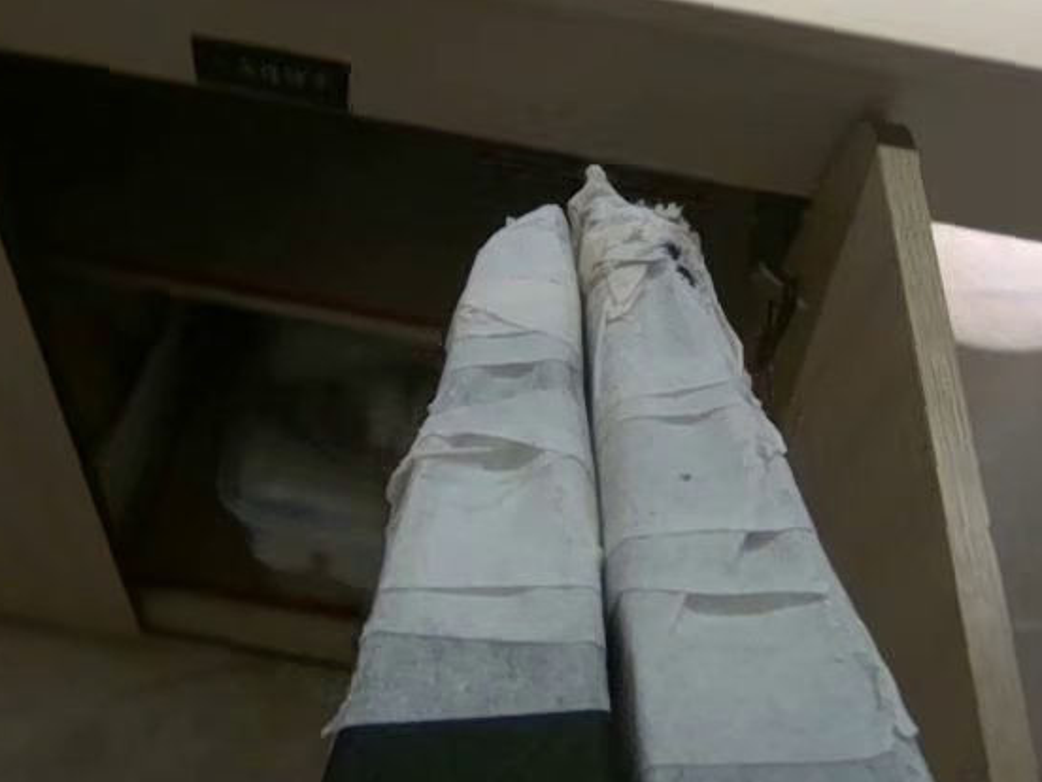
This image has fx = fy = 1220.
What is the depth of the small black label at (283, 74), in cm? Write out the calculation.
Physical span ≈ 6.8 cm
Edges: (193, 58), (347, 86)
Span in pixels = √((347 - 193)² + (86 - 58)²) = 157 px
Depth = focal length · physical span / span in pixels = 1220 · 6.8 / 157 = 52.8 cm
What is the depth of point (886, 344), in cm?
44.4
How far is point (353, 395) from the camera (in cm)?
106.7
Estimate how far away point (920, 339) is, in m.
0.423
